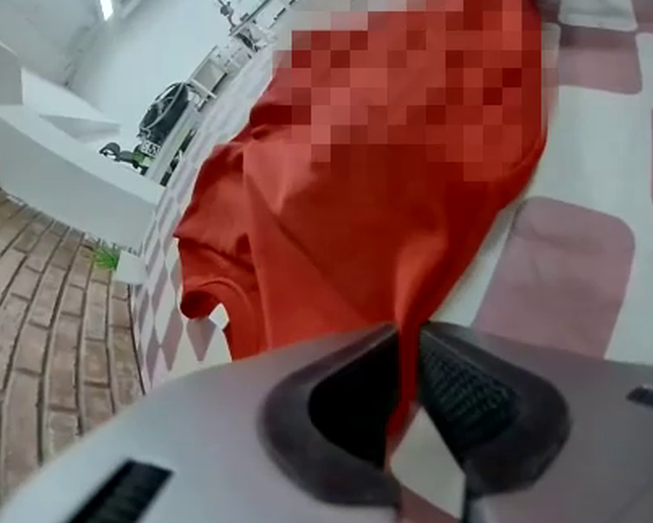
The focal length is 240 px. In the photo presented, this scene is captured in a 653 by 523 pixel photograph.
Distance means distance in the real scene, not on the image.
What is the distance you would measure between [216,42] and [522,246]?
20.387 ft

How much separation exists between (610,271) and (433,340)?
3.54 inches

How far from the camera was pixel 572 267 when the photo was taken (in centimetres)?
7.9

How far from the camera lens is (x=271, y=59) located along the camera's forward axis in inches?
19.29

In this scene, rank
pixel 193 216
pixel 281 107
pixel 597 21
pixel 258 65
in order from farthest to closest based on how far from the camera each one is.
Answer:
pixel 258 65, pixel 193 216, pixel 281 107, pixel 597 21

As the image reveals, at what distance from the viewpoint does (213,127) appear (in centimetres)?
56.1

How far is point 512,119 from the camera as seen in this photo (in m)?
0.101

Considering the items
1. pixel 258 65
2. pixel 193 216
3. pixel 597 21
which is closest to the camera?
pixel 597 21

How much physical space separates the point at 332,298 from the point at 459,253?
82 mm

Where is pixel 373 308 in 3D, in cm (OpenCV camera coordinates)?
(2.6, 2.8, 14.4)

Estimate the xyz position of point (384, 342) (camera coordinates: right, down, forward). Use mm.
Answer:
(22, 33, 98)

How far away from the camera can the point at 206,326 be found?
11.16 inches

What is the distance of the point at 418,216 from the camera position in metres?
0.129

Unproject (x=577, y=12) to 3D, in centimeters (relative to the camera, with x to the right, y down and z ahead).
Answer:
(20.0, -20.8, 6.4)

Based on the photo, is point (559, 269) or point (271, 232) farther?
point (271, 232)

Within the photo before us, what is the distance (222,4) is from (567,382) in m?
6.110

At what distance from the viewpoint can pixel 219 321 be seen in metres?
0.246

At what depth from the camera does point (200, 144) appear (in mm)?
581

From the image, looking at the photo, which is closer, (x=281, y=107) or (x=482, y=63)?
(x=482, y=63)

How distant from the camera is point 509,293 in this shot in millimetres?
99

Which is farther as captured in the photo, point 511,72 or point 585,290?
point 511,72

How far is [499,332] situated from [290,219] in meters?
0.147

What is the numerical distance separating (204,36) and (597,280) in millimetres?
6260
